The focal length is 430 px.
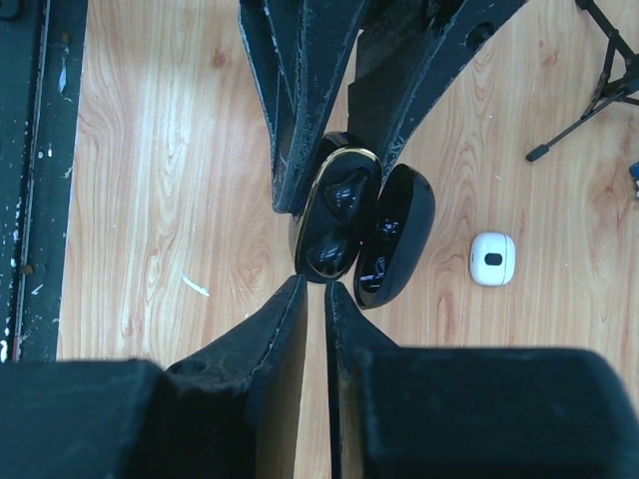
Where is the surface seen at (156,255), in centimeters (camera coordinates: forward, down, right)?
(39.2, 1.5, -14.7)

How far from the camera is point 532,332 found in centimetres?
45.6

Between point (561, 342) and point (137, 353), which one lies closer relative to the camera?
point (137, 353)

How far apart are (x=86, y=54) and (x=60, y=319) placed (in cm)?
23.5

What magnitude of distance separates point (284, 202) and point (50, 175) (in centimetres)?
33.4

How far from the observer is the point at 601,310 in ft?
1.546

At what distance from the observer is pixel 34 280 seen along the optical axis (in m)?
0.391

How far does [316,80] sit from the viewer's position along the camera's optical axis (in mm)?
124

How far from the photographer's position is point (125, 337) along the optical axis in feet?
1.272

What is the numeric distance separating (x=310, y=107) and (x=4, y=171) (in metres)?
0.360

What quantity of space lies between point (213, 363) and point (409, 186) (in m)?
0.081

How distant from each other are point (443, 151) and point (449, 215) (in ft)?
0.217

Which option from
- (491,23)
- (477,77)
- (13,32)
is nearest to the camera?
(491,23)

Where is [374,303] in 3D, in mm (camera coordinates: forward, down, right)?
(148, 22, 19)

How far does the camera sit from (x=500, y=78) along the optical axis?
44.8cm

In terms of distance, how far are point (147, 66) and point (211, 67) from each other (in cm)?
5.6

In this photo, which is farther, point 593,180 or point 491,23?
point 593,180

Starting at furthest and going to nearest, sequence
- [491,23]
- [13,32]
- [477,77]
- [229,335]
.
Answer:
[477,77], [13,32], [491,23], [229,335]

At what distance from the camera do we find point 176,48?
394mm

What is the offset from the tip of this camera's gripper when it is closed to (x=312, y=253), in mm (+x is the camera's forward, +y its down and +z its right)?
(-3, -12, -1)

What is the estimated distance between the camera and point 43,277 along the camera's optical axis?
392mm

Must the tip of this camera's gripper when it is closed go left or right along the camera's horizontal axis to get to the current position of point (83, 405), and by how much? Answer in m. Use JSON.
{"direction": "left", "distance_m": 0.016}

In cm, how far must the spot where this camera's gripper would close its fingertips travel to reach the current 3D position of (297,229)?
2.2

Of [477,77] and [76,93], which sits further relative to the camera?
[477,77]

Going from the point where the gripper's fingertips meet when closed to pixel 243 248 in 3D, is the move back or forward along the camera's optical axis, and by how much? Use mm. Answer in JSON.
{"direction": "forward", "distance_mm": 255}

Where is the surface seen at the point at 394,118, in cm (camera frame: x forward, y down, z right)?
(14.0, -4.0, 2.5)

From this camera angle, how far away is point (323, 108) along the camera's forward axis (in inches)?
5.12
